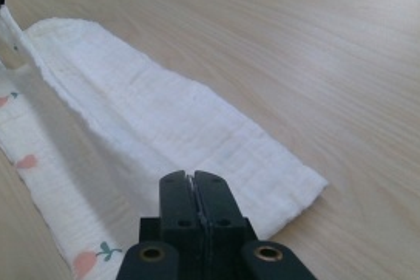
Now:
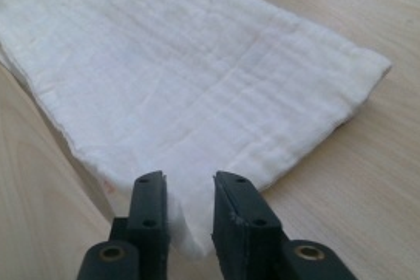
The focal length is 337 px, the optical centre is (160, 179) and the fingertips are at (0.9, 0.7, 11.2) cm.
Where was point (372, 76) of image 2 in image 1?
[317, 188]
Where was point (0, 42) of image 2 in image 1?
out of view
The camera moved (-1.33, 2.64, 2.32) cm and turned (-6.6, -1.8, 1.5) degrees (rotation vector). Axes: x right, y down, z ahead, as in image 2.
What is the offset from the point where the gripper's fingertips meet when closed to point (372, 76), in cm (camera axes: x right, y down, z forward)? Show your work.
Match in image 1: (317, 188)
Lens distortion: small
With the camera's turn undone = (317, 188) rotated by (6.6, 1.8, -1.5) degrees = (330, 145)
Shift in y = 145 − 76 = 69 px
Pixels from centre = 145 − 179 = -34 px
Depth = (focal length × move down − pixels from centre × move ahead) ÷ shift = (337 × 2.64 − (-34) × 2.32) ÷ 69 = (889.68 − (-78.88)) ÷ 69 = 968.56 ÷ 69 = 14.0 cm
Right of the camera = (x − centre x) × depth ÷ focal length = (372 − 160) × 14.0 ÷ 337 = 8.8 cm
Down from the camera = (y − centre y) × depth ÷ focal length = (76 − 179) × 14.0 ÷ 337 = -4.3 cm
From the fingertips = (right, down, depth) − fingertips = (8.8, -4.3, 14.0) − (0.9, 0.7, 11.2) = (7.9, -5.0, 2.8) cm
Between the fingers? no
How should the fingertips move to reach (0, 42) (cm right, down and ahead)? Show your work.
Match in image 1: out of view, so can't triangulate
Estimated depth ≈ 23.7 cm
Right of the camera = (x − centre x) × depth ÷ focal length = (0 − 160) × 23.7 ÷ 337 = -11.3 cm
Down from the camera = (y − centre y) × depth ÷ focal length = (42 − 179) × 23.7 ÷ 337 = -9.6 cm
From the fingertips = (right, down, depth) − fingertips = (-11.3, -9.6, 23.7) − (0.9, 0.7, 11.2) = (-12.2, -10.3, 12.5) cm
Between the fingers? no
